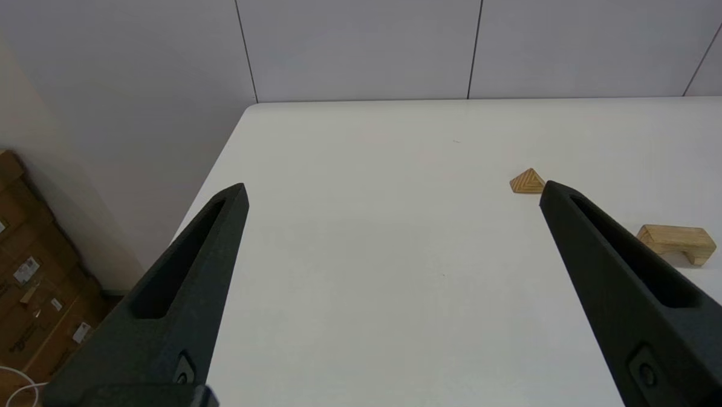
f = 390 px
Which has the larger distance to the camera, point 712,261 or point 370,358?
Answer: point 712,261
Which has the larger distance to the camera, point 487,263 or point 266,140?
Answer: point 266,140
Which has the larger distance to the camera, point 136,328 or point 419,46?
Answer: point 419,46
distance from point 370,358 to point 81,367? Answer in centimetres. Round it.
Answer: 30 cm
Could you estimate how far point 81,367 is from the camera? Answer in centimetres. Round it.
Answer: 6 cm
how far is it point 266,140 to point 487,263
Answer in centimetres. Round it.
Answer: 40 cm
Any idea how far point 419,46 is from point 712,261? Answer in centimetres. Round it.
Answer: 50 cm
